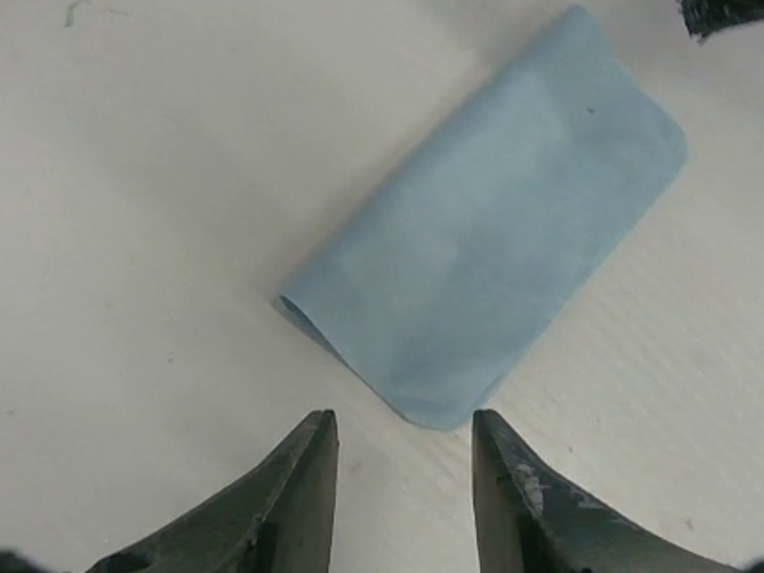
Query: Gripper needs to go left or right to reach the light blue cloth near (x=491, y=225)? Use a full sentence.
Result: With the gripper as reference, the light blue cloth sits to the right.
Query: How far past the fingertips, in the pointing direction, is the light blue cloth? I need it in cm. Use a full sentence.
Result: Depth-wise, along the approach, the light blue cloth lies in front of the fingers by 8.5 centimeters.
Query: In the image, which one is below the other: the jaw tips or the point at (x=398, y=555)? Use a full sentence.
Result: In the image, the point at (x=398, y=555) is below the jaw tips.
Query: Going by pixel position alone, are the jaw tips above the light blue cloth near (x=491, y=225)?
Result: No.
